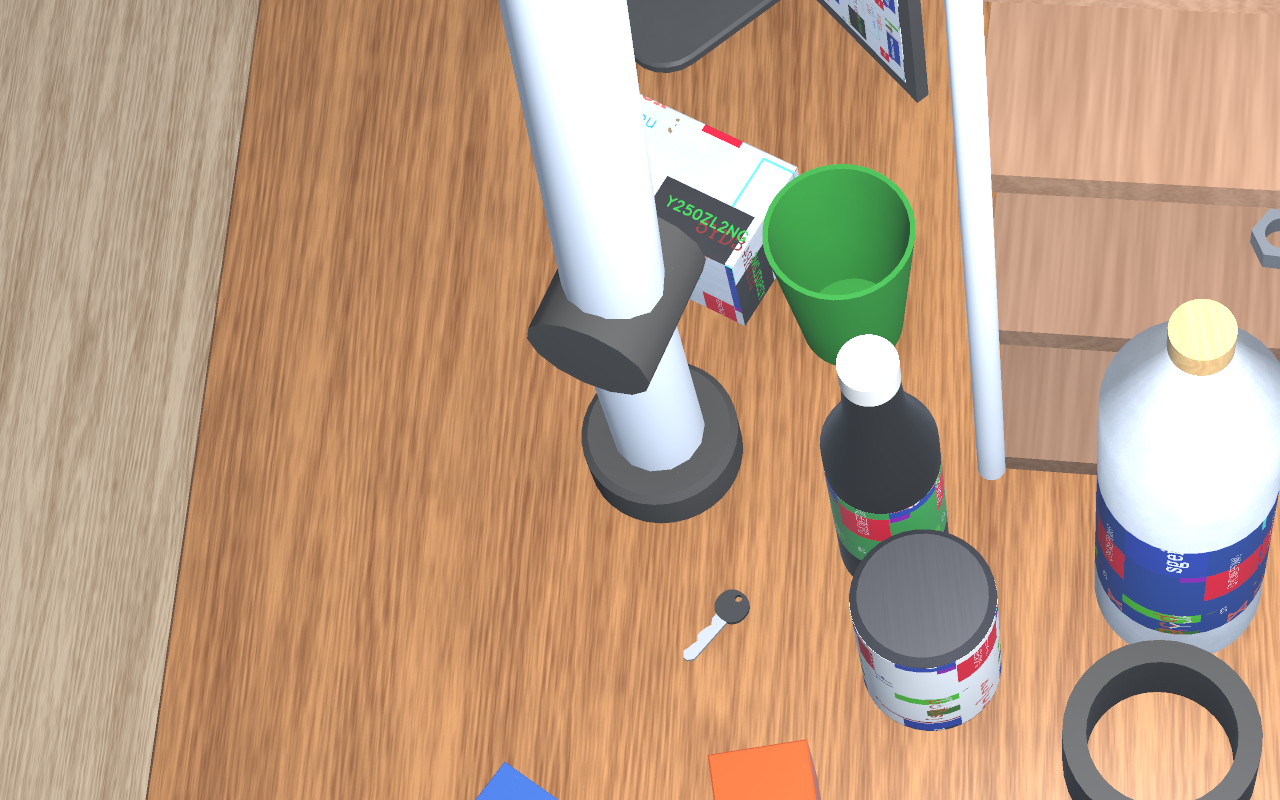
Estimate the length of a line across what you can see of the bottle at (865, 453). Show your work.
Real size ≈ 5.9 cm
Edges: (822, 462), (938, 439)
Size in the image = √((938 - 822)² + (462 - 439)²) = 118 px
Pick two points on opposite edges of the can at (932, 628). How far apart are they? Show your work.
Real size ≈ 7.1 cm
Edges: (857, 644), (998, 615)
Size in the image = √((998 - 857)² + (644 - 615)²) = 144 px
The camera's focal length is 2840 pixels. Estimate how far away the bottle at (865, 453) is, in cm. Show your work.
Depth = focal length · real size / size in the image = 2840 · 5.9 / 118 = 142.0 cm
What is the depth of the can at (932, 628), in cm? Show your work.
Depth = focal length · real size / size in the image = 2840 · 7.1 / 144 = 140.0 cm
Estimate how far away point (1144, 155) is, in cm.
125.2
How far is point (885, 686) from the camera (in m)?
1.456
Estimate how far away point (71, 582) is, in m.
2.512
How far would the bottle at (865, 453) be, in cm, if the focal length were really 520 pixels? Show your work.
Depth = focal length · real size / size in the image = 520 · 5.9 / 118 = 26.0 cm
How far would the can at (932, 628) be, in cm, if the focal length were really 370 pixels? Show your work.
Depth = focal length · real size / size in the image = 370 · 7.1 / 144 = 18.2 cm
